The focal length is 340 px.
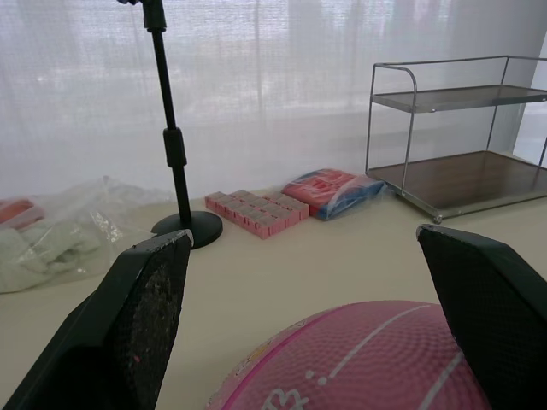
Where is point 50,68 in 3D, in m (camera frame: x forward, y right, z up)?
(0.513, -0.340, 0.205)

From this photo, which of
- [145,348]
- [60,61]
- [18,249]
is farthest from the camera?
[60,61]

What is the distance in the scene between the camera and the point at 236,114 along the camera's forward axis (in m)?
0.602

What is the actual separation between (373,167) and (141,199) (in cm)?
42.7

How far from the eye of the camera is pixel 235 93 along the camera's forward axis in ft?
1.937

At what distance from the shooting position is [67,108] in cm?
53.9

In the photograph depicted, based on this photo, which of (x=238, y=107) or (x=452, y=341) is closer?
(x=452, y=341)

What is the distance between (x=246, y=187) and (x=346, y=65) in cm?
29.3

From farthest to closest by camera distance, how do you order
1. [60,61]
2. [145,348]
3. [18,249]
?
[60,61] → [18,249] → [145,348]

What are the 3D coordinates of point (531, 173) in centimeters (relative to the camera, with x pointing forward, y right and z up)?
(58.1, 44.3, 5.1)

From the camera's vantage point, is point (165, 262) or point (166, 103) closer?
point (165, 262)

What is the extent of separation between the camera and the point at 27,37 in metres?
0.484

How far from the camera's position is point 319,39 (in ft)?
1.971

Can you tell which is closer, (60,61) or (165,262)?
(165,262)

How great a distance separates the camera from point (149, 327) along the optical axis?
72mm

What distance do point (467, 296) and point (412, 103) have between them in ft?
1.560

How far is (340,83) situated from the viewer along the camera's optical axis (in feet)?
2.091

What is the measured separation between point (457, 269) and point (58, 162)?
2.077 ft

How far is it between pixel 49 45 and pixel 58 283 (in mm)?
352

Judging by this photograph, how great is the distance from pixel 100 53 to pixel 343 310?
1.845 feet

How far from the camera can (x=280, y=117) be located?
62.7 centimetres

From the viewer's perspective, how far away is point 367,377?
81 millimetres

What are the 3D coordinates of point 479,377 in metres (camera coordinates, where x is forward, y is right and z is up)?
(0.074, 0.045, -0.038)
